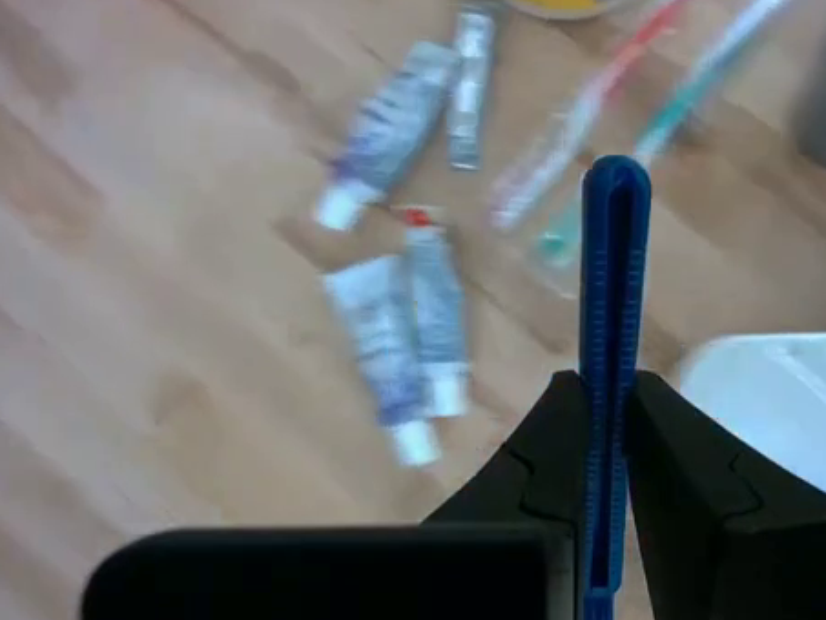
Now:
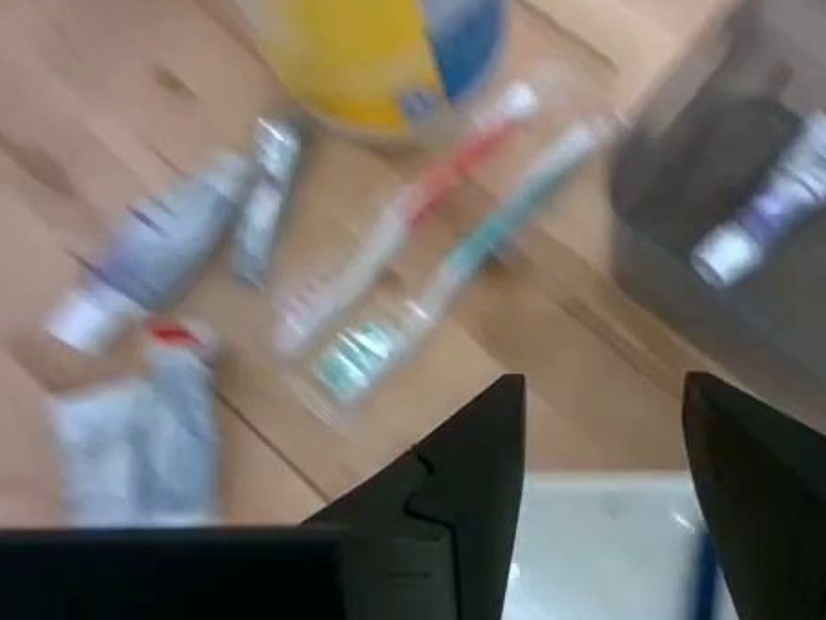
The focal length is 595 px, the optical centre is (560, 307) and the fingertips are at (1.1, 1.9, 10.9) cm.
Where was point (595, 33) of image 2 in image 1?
out of view
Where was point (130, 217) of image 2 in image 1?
[361, 114]
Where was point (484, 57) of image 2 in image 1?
out of view
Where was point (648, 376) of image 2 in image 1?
out of view
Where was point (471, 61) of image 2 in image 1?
out of view
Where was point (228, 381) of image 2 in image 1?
[458, 253]
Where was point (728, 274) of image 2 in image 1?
out of view
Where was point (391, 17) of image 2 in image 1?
out of view
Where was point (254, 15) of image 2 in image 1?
out of view
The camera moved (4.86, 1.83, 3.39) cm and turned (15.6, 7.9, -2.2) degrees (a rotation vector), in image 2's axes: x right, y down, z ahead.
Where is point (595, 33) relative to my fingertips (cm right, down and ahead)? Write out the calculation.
Same point in image 1: out of view, so can't triangulate
Estimated depth ≈ 29.2 cm
Right of the camera = (x − centre x) × depth / focal length = (595 − 560) × 29.2 / 595 = 1.7 cm
Down from the camera = (y − centre y) × depth / focal length = (33 − 307) × 29.2 / 595 = -13.4 cm
From the fingertips = (right, down, depth) − fingertips = (1.7, -13.4, 29.2) − (1.1, 1.9, 10.9) = (0.6, -15.3, 18.3) cm
Would closing now pinch that exact spot? no
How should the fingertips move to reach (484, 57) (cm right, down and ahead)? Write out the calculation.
Same point in image 1: out of view, so can't triangulate
Estimated depth ≈ 24.8 cm
Right of the camera = (x − centre x) × depth / focal length = (484 − 560) × 24.8 / 595 = -3.2 cm
Down from the camera = (y − centre y) × depth / focal length = (57 − 307) × 24.8 / 595 = -10.4 cm
From the fingertips = (right, down, depth) − fingertips = (-3.2, -10.4, 24.8) − (1.1, 1.9, 10.9) = (-4.3, -12.3, 13.9) cm
Would closing now pinch that exact spot? no
